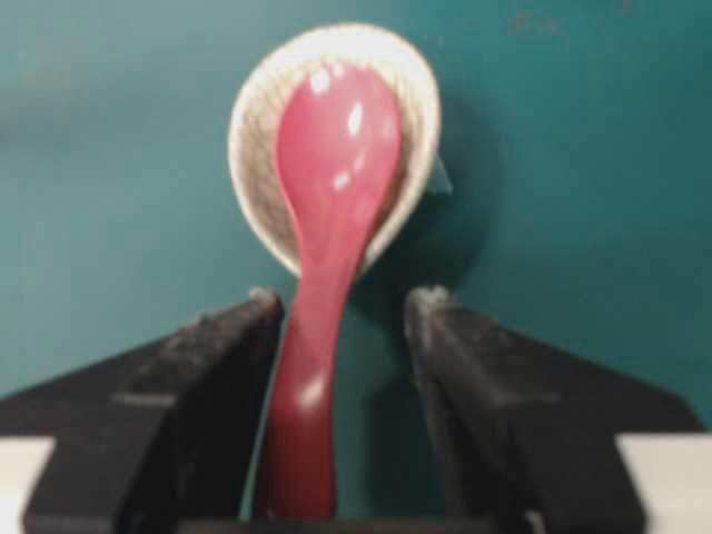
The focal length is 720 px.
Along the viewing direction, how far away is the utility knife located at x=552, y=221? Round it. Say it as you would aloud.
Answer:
utility knife not visible
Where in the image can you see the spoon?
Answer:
x=328, y=223
